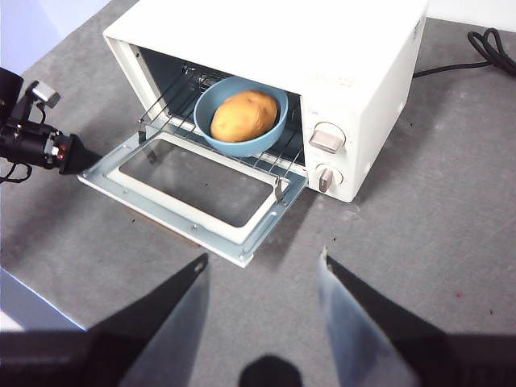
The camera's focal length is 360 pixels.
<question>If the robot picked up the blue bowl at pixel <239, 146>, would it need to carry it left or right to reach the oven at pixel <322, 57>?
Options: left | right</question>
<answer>right</answer>
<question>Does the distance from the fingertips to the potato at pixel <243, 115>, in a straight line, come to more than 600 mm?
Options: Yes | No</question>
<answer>No</answer>
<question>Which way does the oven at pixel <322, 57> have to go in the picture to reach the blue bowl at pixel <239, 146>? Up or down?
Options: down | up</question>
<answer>down</answer>
